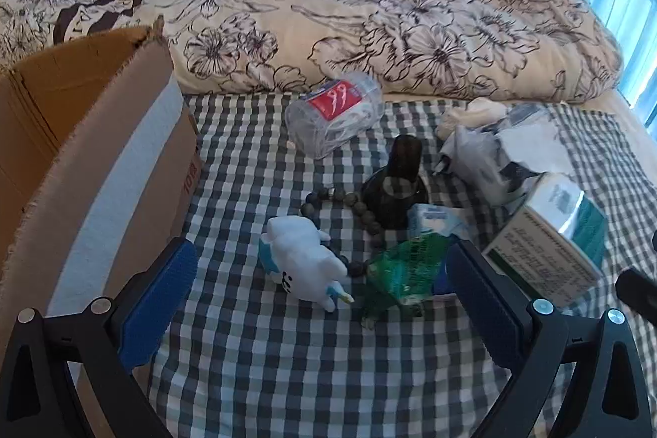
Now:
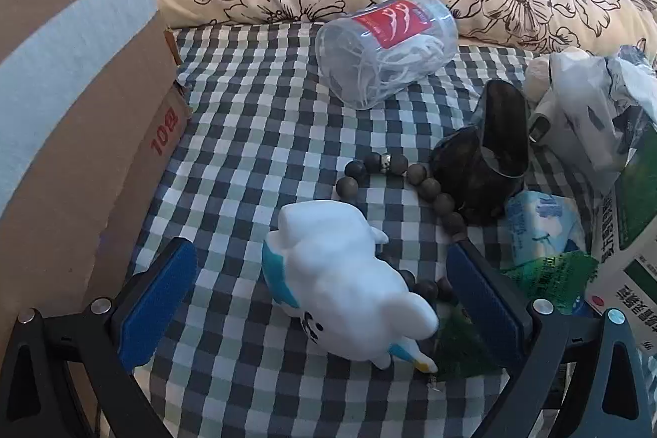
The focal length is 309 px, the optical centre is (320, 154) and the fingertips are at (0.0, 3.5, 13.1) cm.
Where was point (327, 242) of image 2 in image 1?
[292, 235]
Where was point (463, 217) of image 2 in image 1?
[381, 224]
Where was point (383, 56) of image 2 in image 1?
[328, 124]
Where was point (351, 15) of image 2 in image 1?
[307, 97]
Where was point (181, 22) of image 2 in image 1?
[185, 90]
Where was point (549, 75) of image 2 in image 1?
[454, 124]
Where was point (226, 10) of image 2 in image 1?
[220, 84]
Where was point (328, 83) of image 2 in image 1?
[295, 140]
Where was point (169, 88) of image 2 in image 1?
[193, 153]
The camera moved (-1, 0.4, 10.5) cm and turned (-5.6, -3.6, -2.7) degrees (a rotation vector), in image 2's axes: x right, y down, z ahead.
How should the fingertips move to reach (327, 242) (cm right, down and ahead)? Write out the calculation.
Same point in image 1: (292, 235)
Lens distortion: small
With the camera's turn undone = (292, 235) rotated by (5.6, 3.6, 2.7) degrees = (309, 202)
Parallax in y = 202 - 242 = -40 px
Pixels from centre = 202 - 154 = 48 px
Depth = (focal length * move down - pixels from centre * move ahead) / parallax = (309 * 0.4 - 48 * 10.5) / (-40) = (123.6 - 504) / (-40) = -380.4 / (-40) = 9.5 cm
Right of the camera = (x - centre x) * depth / focal length = (327 - 320) * 9.5 / 309 = 0.2 cm
Down from the camera = (y - centre y) * depth / focal length = (242 - 154) * 9.5 / 309 = 2.7 cm
From the fingertips = (right, down, depth) - fingertips = (0.2, 2.7, 9.5) - (0.0, 3.5, 13.1) = (0.2, -0.8, -3.6) cm
If I closed now, would that point be between the fingertips? maybe
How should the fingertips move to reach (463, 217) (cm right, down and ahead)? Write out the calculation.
Same point in image 1: (381, 224)
Lens distortion: too large to triangulate
Estimated depth ≈ 14.8 cm
Right of the camera ≈ 7.5 cm
Down from the camera ≈ 3.3 cm
From the fingertips = (right, down, depth) - fingertips = (7.5, 3.3, 14.8) - (0.0, 3.5, 13.1) = (7.5, -0.2, 1.7) cm
If I closed now, would that point be between the fingertips? no
